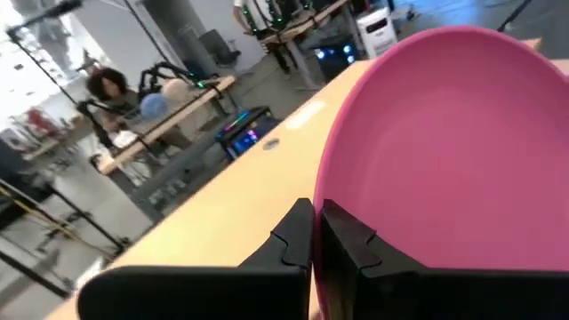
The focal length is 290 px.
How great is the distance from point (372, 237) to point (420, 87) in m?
0.101

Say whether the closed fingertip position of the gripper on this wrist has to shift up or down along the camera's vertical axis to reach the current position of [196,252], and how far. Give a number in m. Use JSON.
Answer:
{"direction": "down", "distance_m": 0.228}

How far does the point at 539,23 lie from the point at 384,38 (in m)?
1.901

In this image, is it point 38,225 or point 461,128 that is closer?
point 461,128

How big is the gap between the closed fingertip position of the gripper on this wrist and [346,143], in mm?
36

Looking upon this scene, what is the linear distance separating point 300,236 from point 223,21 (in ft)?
20.133

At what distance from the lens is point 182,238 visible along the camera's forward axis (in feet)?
2.907

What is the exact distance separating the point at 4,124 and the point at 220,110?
3043 mm

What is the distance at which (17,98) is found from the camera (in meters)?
3.568

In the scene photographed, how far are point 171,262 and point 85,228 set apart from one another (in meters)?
2.929

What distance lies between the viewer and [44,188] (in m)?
2.003

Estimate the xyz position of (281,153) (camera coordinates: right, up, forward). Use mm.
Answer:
(-21, 34, 1026)

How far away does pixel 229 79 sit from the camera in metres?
2.440

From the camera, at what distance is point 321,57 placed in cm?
343.2

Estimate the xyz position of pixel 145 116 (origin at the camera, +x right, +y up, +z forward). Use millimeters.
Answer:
(-1098, 364, 2217)

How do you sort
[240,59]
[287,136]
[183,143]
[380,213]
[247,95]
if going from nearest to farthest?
[380,213] < [287,136] < [183,143] < [247,95] < [240,59]

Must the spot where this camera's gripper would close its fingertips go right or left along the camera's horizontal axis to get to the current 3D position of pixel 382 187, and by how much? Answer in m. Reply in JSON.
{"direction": "right", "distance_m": 0.036}

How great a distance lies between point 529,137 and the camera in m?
0.155

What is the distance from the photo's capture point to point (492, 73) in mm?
149

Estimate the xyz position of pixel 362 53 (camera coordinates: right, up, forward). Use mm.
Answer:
(808, 1175, 3087)

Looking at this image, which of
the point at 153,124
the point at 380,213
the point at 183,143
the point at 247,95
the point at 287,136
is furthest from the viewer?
the point at 247,95

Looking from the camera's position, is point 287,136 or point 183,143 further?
point 183,143

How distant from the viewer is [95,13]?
336.7cm

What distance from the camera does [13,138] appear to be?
3699 mm

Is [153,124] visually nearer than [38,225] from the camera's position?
Yes

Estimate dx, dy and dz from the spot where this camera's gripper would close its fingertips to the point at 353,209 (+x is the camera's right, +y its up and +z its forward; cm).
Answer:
(2.0, -0.2, 2.1)

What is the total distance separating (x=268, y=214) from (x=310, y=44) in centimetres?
304.6
